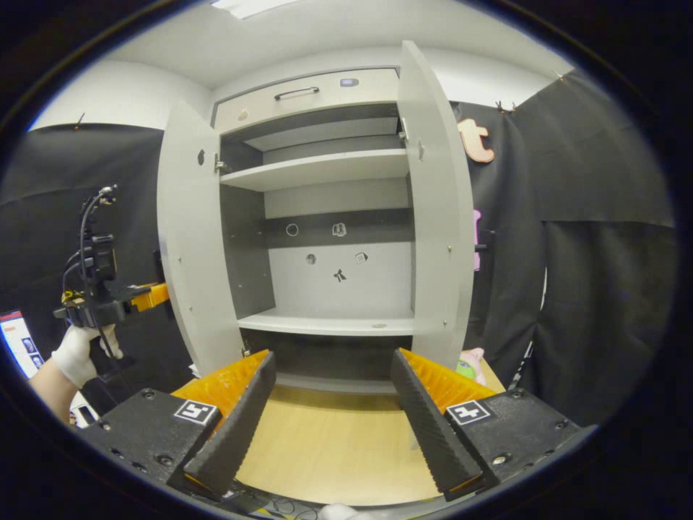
Which one's further back, the surface at (377, 419) or the surface at (350, 245)?
a) the surface at (377, 419)
b) the surface at (350, 245)
b
Say the depth of the surface at (398, 251).
a) 6 centimeters
b) 22 centimeters
c) 11 centimeters
b
distance from camera to the surface at (286, 214)?
a) 81 centimeters
b) 24 centimeters
c) 44 centimeters
b
Which lies at a shorter distance from the camera: the surface at (240, 323) or the surface at (300, 258)?
a) the surface at (240, 323)
b) the surface at (300, 258)
a
dist the surface at (350, 245) to the surface at (377, 419)?
a) 7 centimeters
b) 19 centimeters
c) 11 centimeters
b
What's the camera's distance to the surface at (284, 404)?
a) 36 centimeters
b) 140 centimeters
c) 18 centimeters
d) 70 centimeters
c
